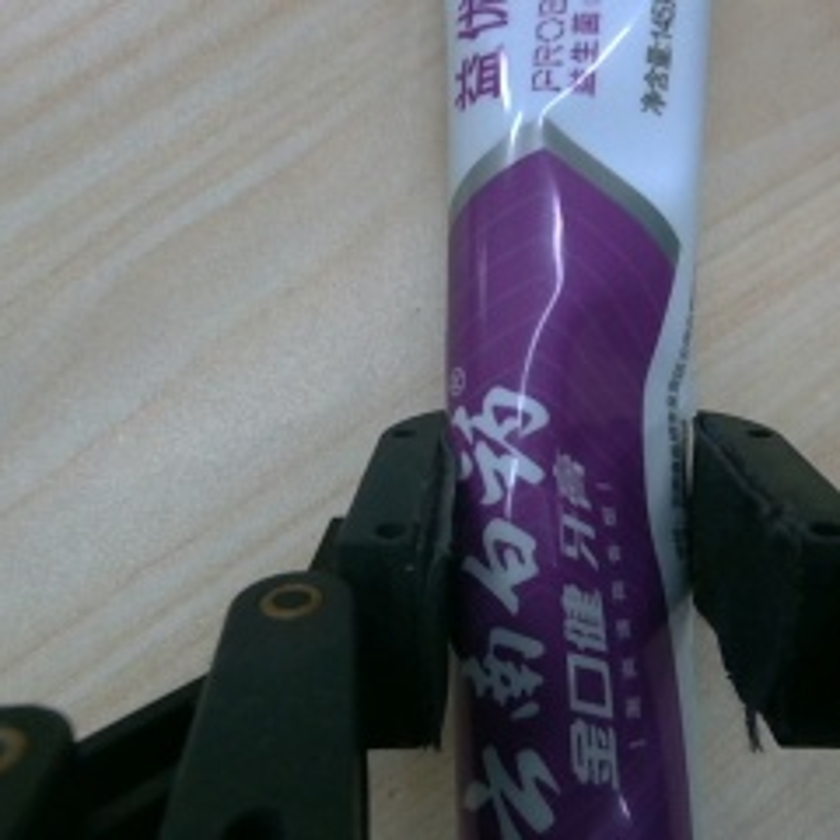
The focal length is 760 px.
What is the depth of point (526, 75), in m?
0.087
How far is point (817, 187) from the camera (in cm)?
12.0
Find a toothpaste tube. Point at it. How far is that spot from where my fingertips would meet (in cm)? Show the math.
Where the fingertips would meet: pixel (579, 471), depth: about 11.4 cm
Toothpaste tube: pixel (572, 71), depth: about 8.6 cm
Ahead = object depth - fingertip depth = 8.6 - 11.4 = -2.8 cm
Right of the fingertips: about -0.3 cm
Down from the fingertips: about -4.7 cm
Straight-line distance = sqrt(ahead^2 + right^2 + down^2) = sqrt((-2.8)^2 + (-0.3)^2 + (-4.7)^2) = 5.5 cm
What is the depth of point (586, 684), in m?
0.078
